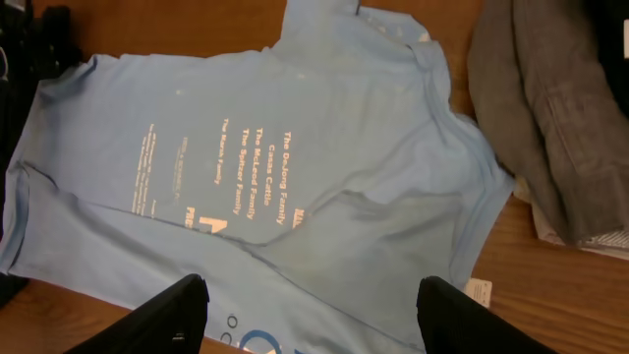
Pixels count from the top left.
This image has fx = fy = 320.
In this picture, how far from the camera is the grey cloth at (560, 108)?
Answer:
about 24.0cm
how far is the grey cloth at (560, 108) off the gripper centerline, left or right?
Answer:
right by 18.8cm
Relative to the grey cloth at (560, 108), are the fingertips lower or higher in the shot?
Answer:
lower
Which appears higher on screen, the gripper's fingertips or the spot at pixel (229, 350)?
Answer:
the gripper's fingertips
